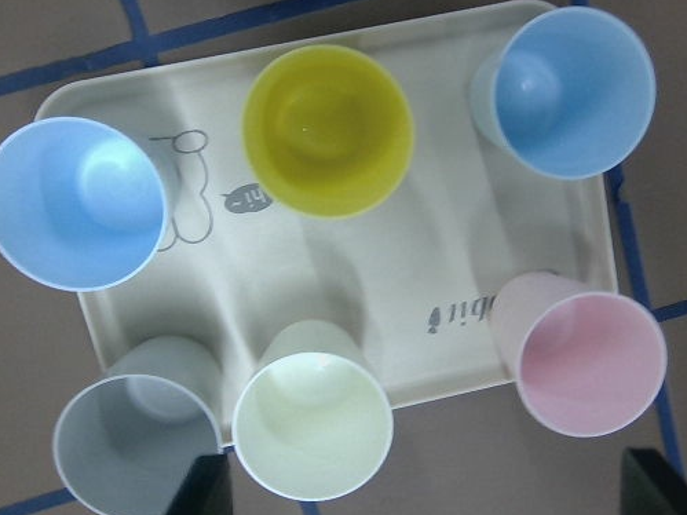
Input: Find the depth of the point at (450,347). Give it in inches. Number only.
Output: 15.4
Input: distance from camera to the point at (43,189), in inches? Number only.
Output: 12.6
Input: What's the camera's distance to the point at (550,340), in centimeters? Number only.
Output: 37.0
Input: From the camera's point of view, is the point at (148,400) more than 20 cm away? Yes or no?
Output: yes
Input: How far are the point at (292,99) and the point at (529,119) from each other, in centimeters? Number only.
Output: 13.1
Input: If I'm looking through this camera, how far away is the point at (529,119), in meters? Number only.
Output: 0.348
